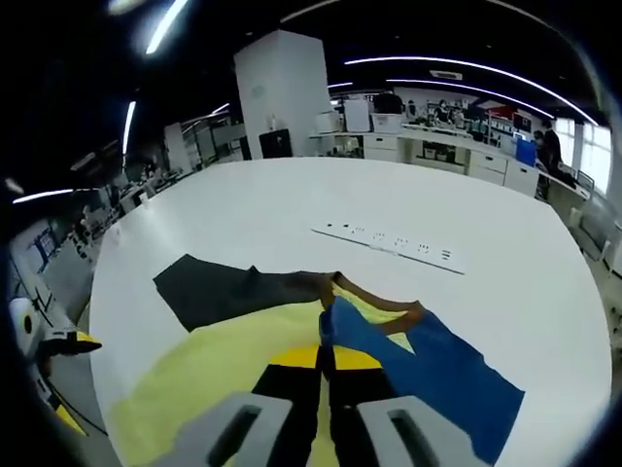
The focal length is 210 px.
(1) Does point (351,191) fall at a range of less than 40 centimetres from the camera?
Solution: No
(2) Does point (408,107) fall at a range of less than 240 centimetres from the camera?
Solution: No
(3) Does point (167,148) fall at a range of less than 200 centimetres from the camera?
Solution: No
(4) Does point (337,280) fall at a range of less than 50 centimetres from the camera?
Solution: Yes
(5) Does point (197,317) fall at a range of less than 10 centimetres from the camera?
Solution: No
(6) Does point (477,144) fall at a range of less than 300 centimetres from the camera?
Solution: Yes
